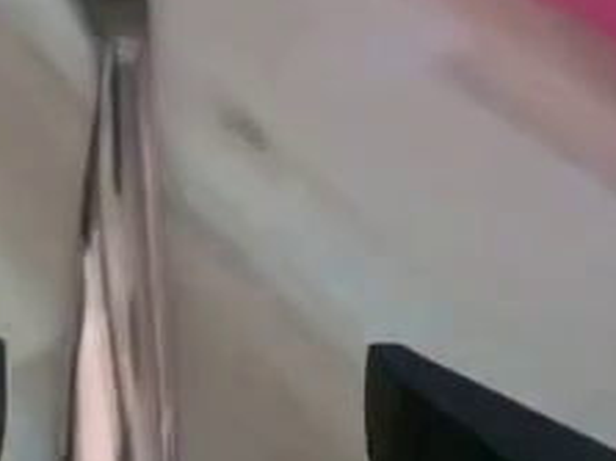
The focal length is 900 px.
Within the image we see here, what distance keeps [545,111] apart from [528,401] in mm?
75

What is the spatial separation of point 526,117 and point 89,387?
10.9 centimetres

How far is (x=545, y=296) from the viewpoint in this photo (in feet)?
0.49

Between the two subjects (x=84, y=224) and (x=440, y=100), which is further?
(x=440, y=100)

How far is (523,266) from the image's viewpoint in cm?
15.3

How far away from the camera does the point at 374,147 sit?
0.549ft

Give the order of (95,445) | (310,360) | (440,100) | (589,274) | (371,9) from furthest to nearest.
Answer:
(371,9), (440,100), (589,274), (310,360), (95,445)

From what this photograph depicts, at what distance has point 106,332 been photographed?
11.9cm

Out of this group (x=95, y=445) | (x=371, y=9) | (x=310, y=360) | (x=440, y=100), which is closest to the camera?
(x=95, y=445)

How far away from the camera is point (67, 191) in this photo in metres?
0.14

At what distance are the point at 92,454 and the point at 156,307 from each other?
2.6 centimetres

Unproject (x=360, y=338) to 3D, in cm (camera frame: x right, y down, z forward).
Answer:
(0.7, 1.5, 13.2)

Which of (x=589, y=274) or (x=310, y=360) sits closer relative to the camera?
(x=310, y=360)

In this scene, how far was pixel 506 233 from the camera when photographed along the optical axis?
6.22 inches

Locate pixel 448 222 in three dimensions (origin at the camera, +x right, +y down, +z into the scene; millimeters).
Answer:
(22, -1, 156)

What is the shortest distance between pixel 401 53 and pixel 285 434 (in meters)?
0.10

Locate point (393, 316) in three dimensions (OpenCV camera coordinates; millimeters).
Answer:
(12, 12, 137)

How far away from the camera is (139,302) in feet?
0.41

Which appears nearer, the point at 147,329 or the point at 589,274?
the point at 147,329

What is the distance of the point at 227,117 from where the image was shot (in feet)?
0.54

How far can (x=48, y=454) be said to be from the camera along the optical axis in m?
0.10

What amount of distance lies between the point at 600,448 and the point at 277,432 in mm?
43

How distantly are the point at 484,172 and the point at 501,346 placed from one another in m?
0.04
